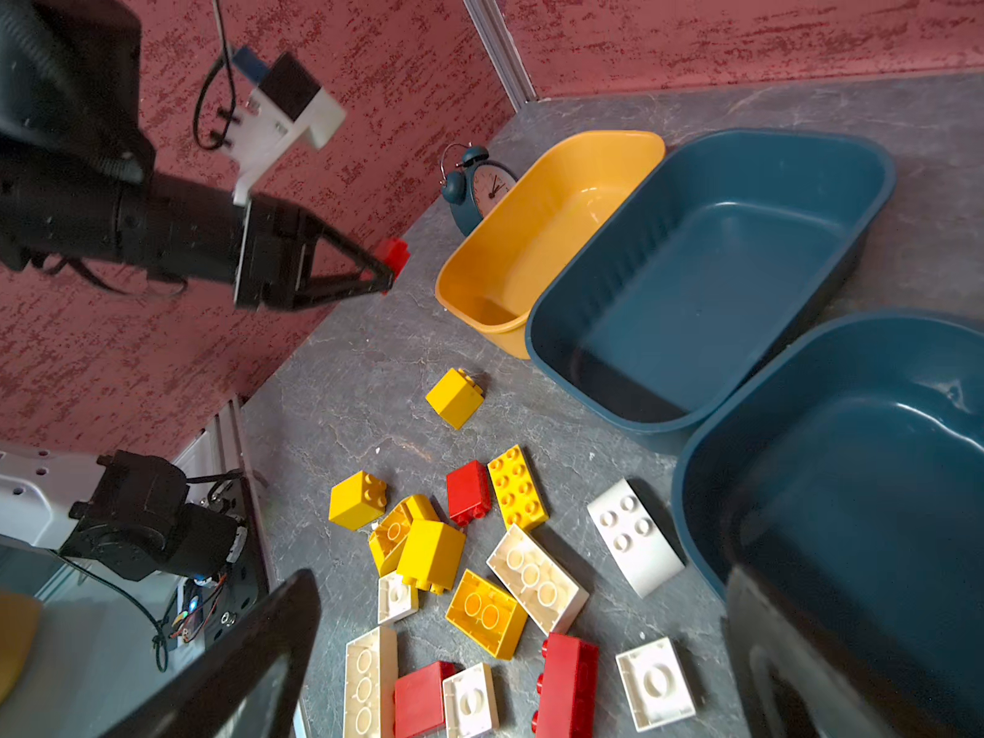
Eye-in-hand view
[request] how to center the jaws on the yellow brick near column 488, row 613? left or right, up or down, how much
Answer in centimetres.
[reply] Left: 1.6 cm; down: 17.7 cm
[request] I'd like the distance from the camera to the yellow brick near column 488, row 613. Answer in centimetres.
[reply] 27.4 cm
